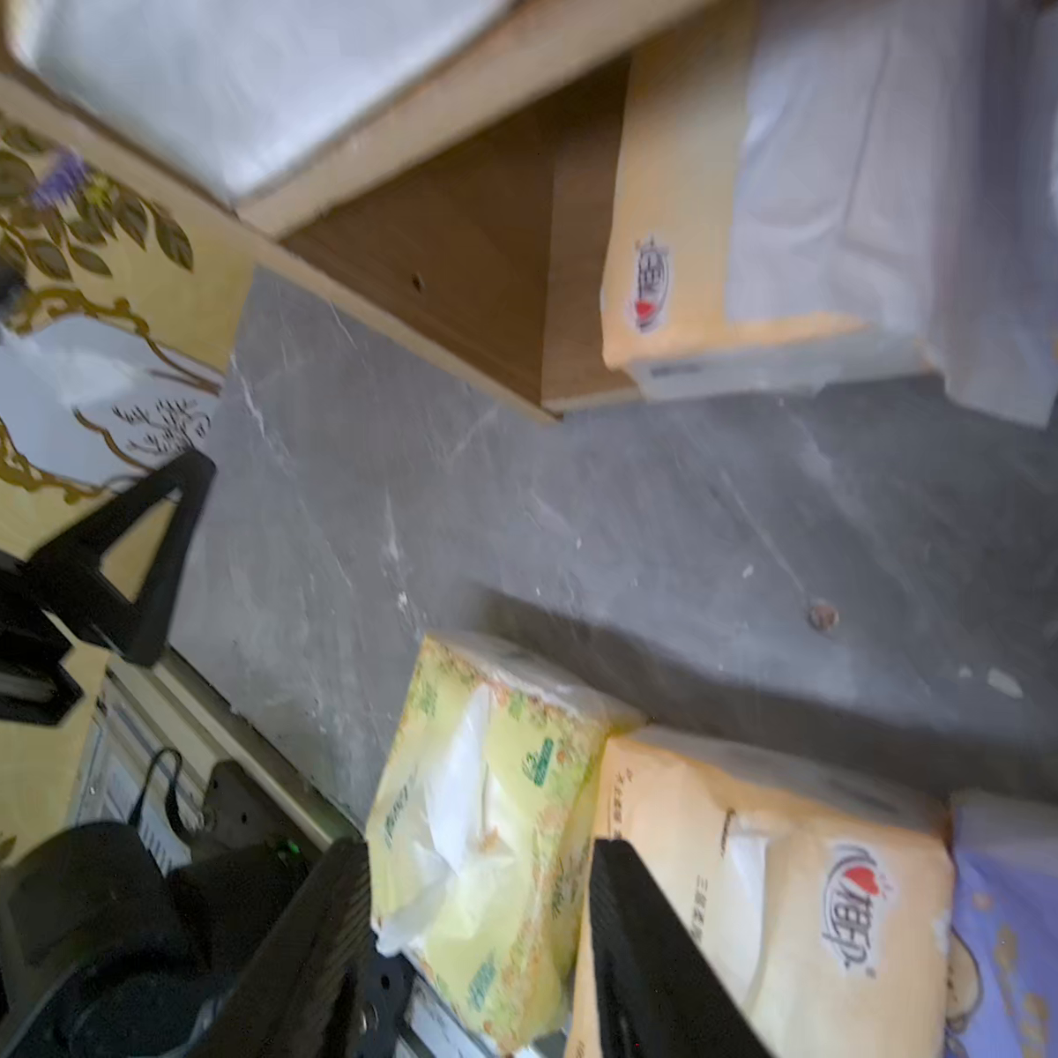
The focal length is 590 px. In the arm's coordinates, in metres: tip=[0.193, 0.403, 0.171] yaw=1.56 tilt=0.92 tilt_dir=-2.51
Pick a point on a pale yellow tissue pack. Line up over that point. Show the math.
Pale yellow tissue pack: pixel (477, 835)
Spot straight below the gripper: (703, 783)
Gap right in the image: about -0.087 m
Gap up in the image: about -0.026 m
Image right, in the arm's axes = (cos(yaw), sin(yaw)) = (cos(1.56), sin(1.56)) = (0.011, 1.000)
Image up, in the arm's axes = (-sin(yaw), cos(yaw)) = (-1.000, 0.011)
Move = gap right * image right + gap up * image up = -0.087 * (0.011, 1.000) + (-0.026) * (-1.000, 0.011) = (0.025, -0.087) m
New position = tip + move = (0.193, 0.403) + (0.025, -0.087) = (0.218, 0.316) m
Distance to move = sqrt(0.025^2 + (-0.087)^2) = 0.091 m
Lined up before moving (within 0.02 m)? 0.091 >= 0.02, so no
